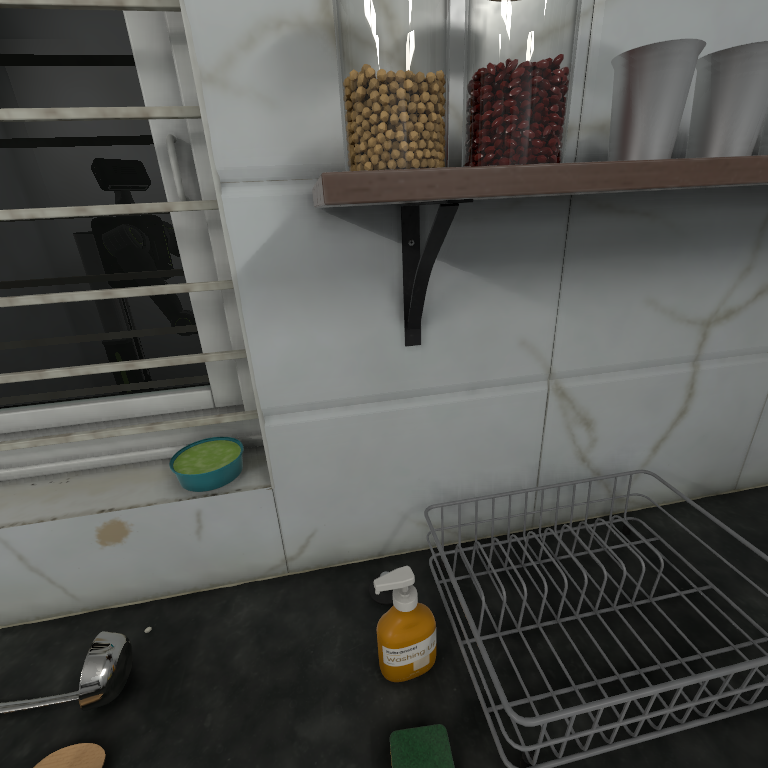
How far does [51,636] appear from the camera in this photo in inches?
24.68

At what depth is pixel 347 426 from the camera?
24.60 inches

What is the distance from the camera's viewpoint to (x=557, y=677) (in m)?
0.54

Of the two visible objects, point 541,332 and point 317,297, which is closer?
point 317,297

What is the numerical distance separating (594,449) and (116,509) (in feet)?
2.58

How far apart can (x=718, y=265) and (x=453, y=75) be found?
19.67 inches

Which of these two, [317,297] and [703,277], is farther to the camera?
[703,277]

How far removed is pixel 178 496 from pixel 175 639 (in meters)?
0.21

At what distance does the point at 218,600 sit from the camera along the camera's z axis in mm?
671

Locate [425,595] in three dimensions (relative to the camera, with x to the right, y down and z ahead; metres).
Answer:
(0.067, 0.339, 0.661)

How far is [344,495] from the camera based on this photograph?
0.67 metres

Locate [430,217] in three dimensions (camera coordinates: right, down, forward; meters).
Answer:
(0.060, -0.215, 0.532)

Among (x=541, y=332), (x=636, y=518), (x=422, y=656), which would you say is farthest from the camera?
(x=636, y=518)

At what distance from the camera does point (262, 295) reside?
52.9 centimetres

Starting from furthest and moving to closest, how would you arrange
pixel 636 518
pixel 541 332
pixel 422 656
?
pixel 636 518, pixel 541 332, pixel 422 656

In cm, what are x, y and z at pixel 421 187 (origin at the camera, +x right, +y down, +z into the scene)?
(2.8, -14.8, 31.0)

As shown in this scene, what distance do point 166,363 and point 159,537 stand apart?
0.27 m

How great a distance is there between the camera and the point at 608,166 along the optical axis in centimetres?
33.0

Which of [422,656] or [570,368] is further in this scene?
[570,368]

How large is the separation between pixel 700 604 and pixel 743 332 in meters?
0.45

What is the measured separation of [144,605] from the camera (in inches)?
26.34

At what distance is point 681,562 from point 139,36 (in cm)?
113.5

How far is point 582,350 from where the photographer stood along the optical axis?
2.140 ft
